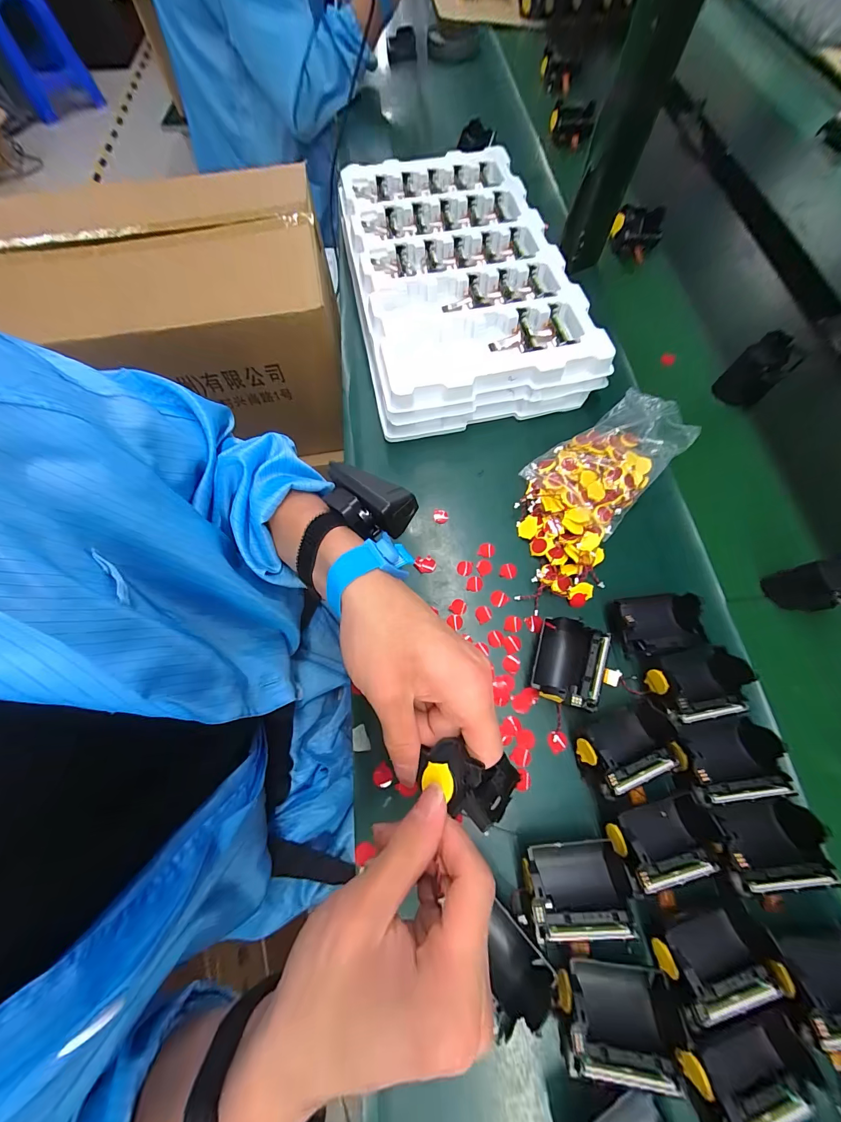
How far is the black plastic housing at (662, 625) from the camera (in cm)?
33.2
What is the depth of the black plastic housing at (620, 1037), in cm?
24.0
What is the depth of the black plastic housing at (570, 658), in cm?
32.4
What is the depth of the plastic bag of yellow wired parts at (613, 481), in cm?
38.2
